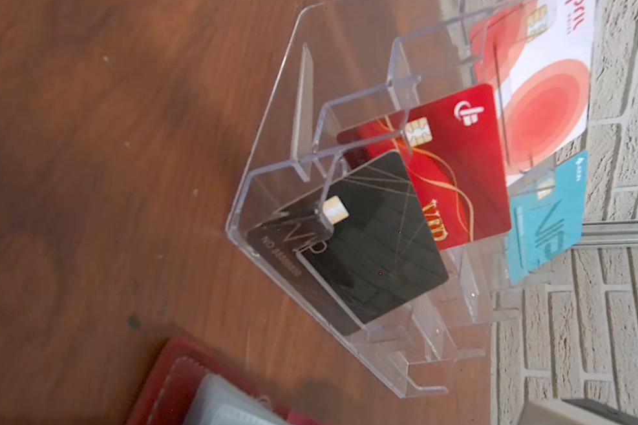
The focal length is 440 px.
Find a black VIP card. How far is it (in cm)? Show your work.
Location: (381, 262)
Opposite edges: (292, 284), (423, 213)
Span in the image = √((423 - 292)² + (284 - 213)²) = 149 px
Real span ≈ 5.4 cm
Depth = focal length × real span / span in the image = 440 × 5.4 / 149 = 15.9 cm
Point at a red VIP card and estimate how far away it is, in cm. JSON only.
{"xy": [449, 141], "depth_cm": 15.6}
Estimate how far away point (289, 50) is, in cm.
17.1
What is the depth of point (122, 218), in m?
0.101
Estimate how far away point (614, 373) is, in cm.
72.2
